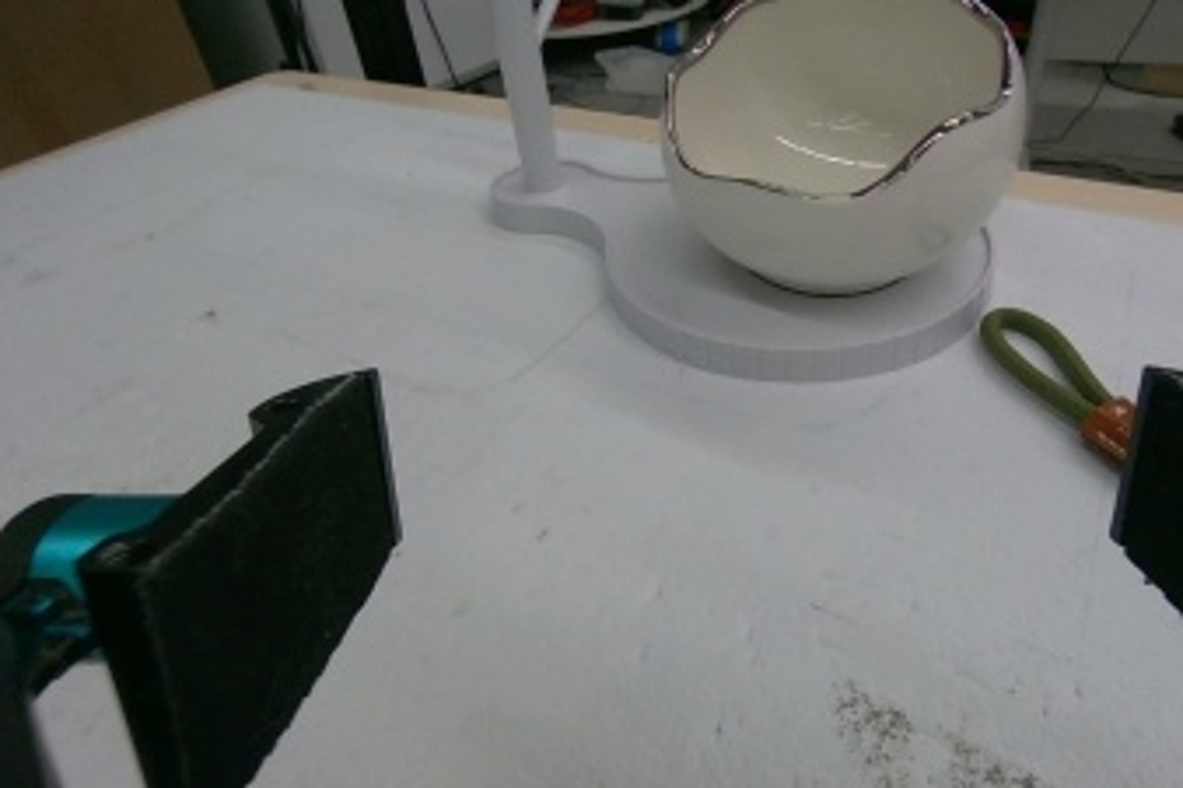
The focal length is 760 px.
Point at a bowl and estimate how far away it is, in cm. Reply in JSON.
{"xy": [841, 134], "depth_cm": 33.2}
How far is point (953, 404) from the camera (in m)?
0.265
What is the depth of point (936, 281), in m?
0.300
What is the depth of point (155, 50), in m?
1.701
